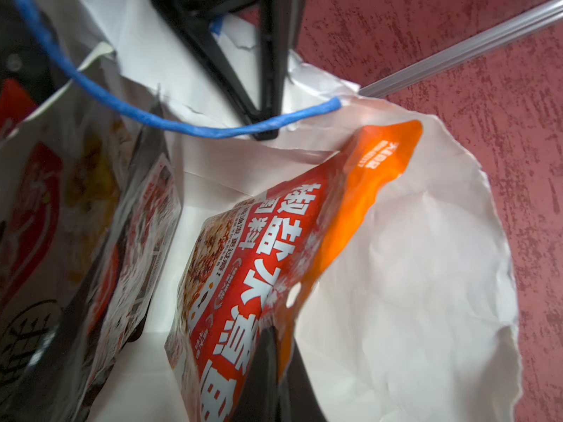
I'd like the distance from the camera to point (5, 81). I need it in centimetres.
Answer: 8.4 cm
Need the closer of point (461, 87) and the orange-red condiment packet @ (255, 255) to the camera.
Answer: The orange-red condiment packet @ (255, 255)
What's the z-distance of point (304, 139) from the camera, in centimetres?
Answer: 13.9 cm
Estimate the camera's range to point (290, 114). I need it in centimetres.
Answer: 11.8 cm
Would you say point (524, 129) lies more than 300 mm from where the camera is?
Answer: Yes
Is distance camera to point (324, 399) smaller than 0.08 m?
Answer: No
